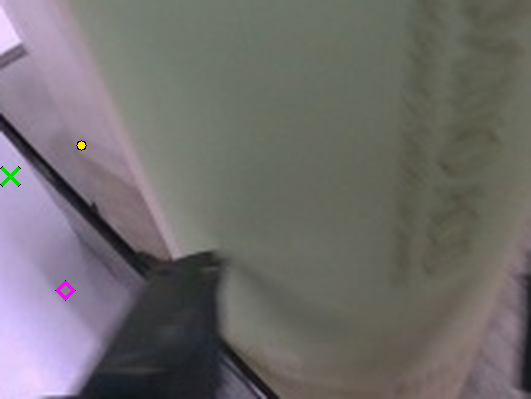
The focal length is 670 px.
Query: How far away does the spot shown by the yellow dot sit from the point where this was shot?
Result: 19.2 cm
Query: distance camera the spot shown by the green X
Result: 28.0 cm
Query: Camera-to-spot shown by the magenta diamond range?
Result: 24.5 cm
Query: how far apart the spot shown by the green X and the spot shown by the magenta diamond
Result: 6.3 cm
